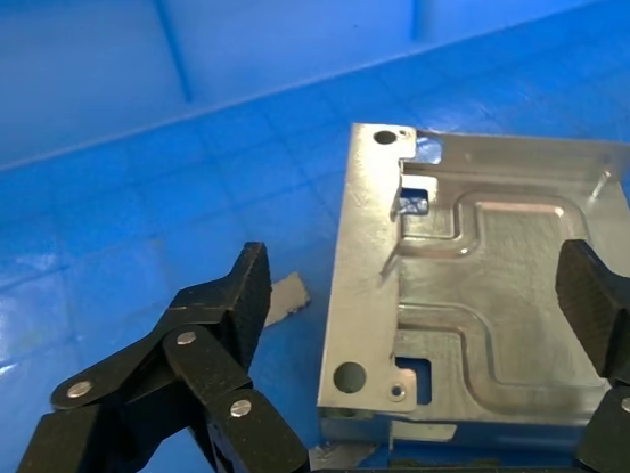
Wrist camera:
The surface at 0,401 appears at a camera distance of 23.2 centimeters.
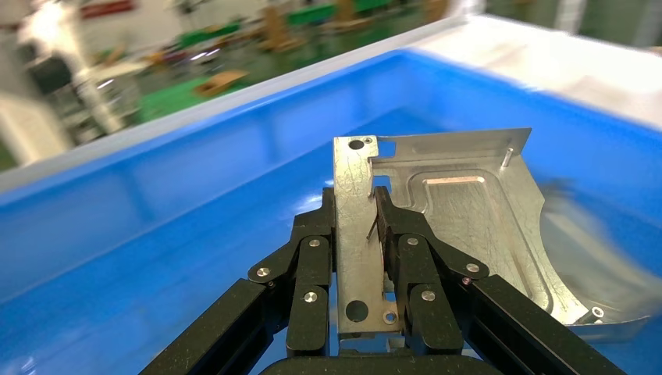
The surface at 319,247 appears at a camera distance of 12.2 centimeters.
